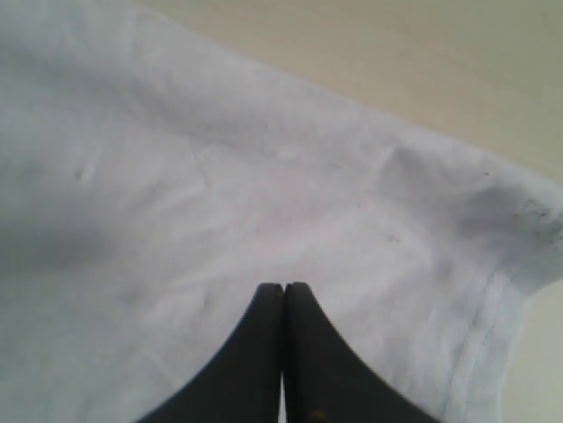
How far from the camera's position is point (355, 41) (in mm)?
178

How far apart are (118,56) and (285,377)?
0.422ft

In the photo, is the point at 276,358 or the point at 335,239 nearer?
the point at 276,358

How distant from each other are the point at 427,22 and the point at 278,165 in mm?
87

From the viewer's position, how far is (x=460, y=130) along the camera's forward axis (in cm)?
18.1

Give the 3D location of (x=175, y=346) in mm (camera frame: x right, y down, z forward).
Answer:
(-38, 49, 162)

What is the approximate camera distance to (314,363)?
80mm

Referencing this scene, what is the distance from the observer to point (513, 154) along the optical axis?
184 mm

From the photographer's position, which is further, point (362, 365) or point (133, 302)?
point (133, 302)

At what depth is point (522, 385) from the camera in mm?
179

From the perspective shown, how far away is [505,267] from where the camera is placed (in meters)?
0.18

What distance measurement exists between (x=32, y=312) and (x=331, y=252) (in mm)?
108

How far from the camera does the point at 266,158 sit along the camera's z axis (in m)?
0.17

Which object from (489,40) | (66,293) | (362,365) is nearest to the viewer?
(362,365)

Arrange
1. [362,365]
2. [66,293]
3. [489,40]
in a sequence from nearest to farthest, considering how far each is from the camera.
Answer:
[362,365] → [66,293] → [489,40]

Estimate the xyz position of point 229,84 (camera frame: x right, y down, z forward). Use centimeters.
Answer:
(-2.0, -4.9, 17.0)

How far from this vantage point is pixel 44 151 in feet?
0.52

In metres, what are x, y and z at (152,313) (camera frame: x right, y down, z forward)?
(-0.046, 0.037, 0.162)

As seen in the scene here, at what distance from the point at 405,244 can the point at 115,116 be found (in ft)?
0.40

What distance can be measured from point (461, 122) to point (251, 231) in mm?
97

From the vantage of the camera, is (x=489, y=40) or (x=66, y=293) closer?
(x=66, y=293)

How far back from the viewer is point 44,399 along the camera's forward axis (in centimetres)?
15.6

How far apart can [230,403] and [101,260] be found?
111 millimetres
